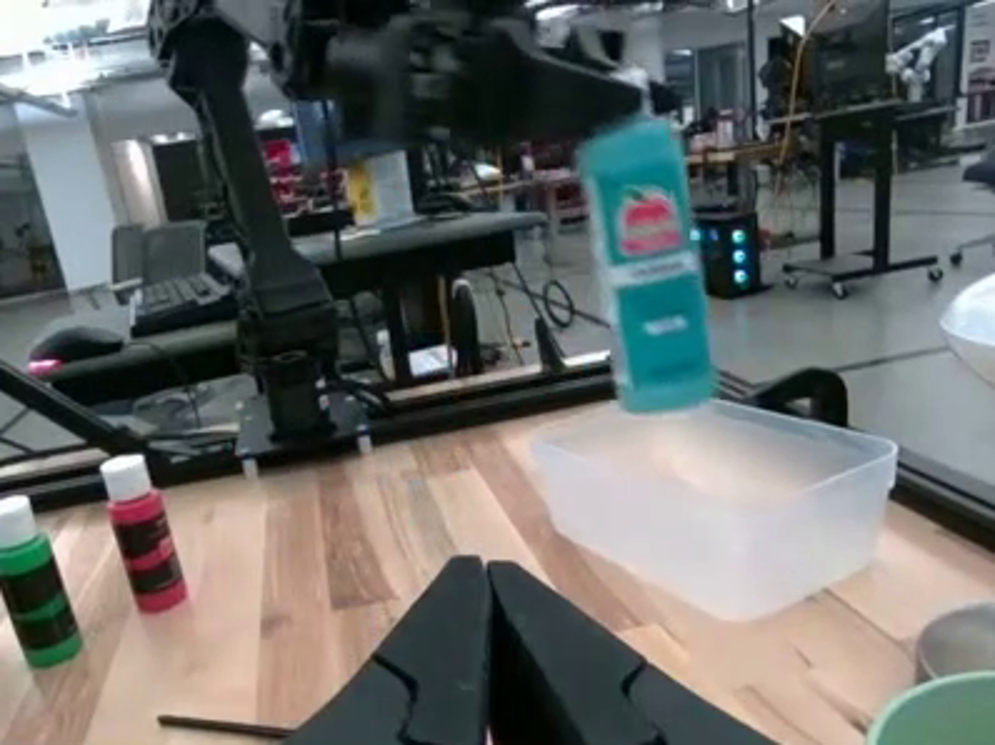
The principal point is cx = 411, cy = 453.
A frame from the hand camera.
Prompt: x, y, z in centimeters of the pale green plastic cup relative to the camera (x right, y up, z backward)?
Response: 14.0, -6.4, -19.4

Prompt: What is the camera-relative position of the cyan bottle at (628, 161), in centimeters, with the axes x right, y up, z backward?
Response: 10.2, 13.6, -37.5

